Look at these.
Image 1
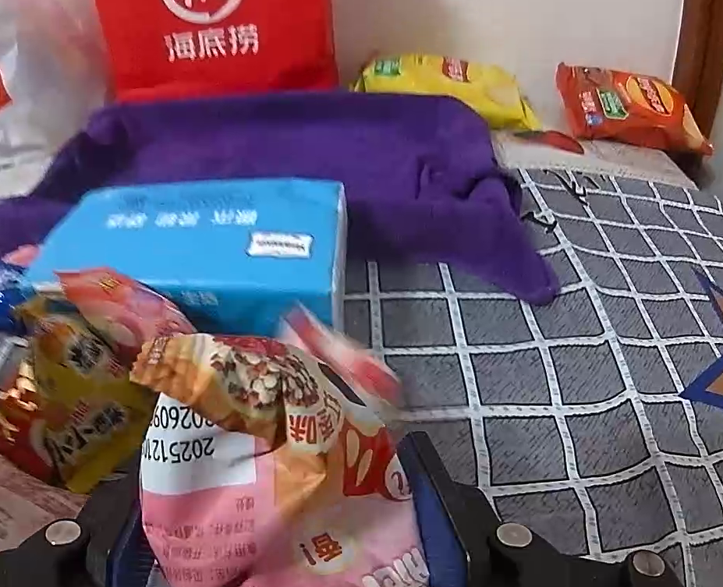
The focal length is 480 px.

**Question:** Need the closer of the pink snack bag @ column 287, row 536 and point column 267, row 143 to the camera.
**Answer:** pink snack bag @ column 287, row 536

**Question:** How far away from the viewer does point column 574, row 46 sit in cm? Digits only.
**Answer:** 49.7

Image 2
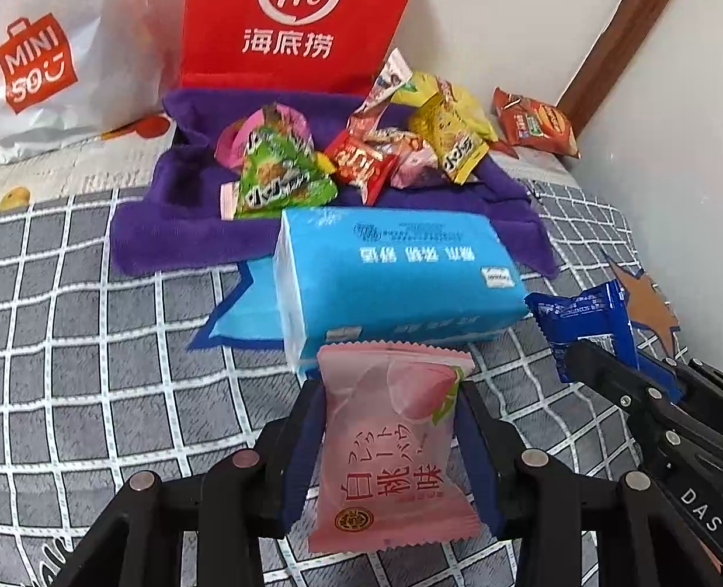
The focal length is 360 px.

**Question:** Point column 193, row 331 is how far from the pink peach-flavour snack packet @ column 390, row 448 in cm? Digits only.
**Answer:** 15.4

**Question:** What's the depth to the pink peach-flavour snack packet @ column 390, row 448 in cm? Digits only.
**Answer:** 10.5

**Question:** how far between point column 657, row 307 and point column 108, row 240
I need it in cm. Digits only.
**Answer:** 61.2

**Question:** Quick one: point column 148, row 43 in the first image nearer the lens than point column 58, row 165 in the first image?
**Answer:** No

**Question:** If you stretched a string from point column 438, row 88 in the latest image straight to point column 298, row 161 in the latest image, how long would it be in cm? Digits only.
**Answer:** 34.6

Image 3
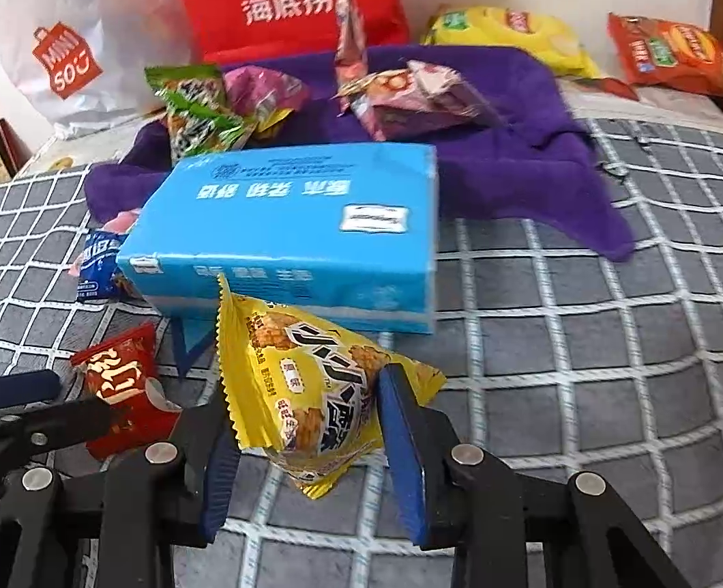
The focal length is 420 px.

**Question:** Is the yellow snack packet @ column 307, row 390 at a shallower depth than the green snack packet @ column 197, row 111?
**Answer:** Yes

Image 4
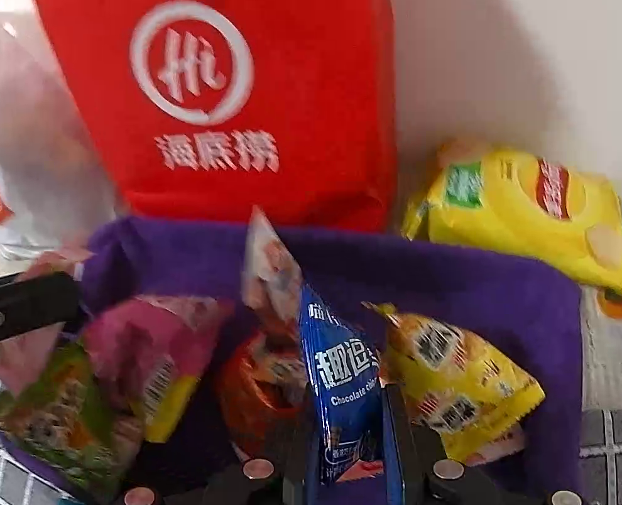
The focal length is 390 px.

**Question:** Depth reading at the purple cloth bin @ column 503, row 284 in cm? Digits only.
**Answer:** 22.3

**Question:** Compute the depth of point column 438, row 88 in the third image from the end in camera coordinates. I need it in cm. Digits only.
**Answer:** 44.1

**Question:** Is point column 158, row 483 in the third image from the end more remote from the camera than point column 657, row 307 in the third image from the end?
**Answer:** No

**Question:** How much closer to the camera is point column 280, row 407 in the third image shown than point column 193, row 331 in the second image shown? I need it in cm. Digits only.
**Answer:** 10.5

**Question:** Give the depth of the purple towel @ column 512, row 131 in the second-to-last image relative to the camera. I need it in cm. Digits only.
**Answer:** 28.6

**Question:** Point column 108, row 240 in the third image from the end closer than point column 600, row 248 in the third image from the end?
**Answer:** Yes

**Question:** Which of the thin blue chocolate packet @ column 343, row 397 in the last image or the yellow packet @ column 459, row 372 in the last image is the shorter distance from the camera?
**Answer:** thin blue chocolate packet

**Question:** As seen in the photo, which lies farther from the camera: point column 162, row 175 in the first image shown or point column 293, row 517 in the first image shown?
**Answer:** point column 162, row 175 in the first image shown

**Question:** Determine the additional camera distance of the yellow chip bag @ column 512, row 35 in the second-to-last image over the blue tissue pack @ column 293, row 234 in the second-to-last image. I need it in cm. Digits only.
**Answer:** 17.6

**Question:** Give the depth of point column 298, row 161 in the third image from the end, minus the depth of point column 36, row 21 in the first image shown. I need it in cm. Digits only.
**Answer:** -13.8

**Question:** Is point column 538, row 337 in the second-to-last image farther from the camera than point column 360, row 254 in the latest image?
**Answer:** No

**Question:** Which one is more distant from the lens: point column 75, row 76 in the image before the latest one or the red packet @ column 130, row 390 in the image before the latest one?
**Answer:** point column 75, row 76 in the image before the latest one

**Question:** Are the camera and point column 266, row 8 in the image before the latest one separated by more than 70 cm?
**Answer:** No

